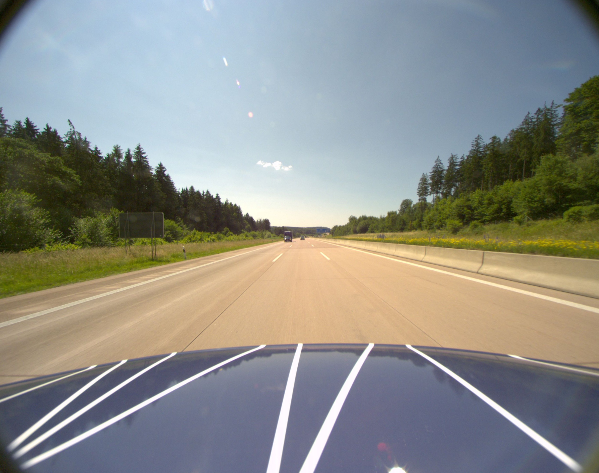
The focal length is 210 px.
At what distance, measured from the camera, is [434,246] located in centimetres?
1131

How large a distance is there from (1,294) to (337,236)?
39.0 metres

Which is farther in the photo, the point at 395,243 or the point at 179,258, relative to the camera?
the point at 179,258

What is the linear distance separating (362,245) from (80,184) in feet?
146

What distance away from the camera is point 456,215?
5022cm

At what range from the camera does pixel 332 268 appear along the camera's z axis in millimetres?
10558

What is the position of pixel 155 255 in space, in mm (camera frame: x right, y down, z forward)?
(-11135, 1254, 16139)

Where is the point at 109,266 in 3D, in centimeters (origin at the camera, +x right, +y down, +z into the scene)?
(-1094, 159, 1204)

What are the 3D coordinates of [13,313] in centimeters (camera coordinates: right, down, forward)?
(-702, 181, 514)

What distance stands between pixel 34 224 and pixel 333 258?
30.9 meters

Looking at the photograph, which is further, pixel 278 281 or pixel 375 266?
pixel 375 266

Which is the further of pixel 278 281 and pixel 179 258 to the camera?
pixel 179 258

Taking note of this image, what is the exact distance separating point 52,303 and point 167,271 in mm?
5544

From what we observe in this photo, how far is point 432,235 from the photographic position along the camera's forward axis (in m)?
49.1

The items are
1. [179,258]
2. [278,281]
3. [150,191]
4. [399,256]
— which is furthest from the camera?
[150,191]

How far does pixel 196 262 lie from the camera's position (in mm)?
14750

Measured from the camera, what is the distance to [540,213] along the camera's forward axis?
33.5 metres

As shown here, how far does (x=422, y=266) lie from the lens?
407 inches

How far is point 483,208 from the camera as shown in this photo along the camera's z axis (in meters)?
45.0

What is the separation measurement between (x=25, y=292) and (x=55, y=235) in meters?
27.3

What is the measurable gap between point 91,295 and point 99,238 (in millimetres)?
34366

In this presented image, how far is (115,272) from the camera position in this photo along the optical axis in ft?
36.9

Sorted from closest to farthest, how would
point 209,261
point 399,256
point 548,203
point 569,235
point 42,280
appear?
point 42,280, point 399,256, point 209,261, point 569,235, point 548,203
